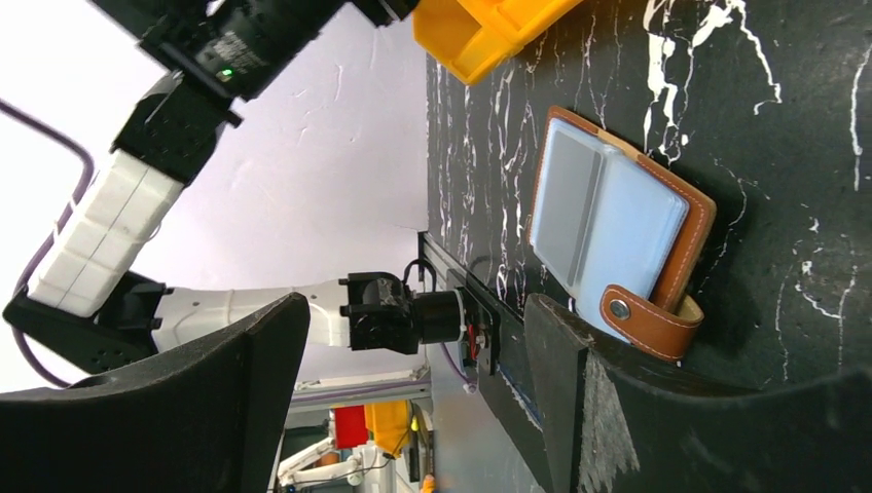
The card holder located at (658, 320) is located 10.0 cm from the end effector's fingertips.
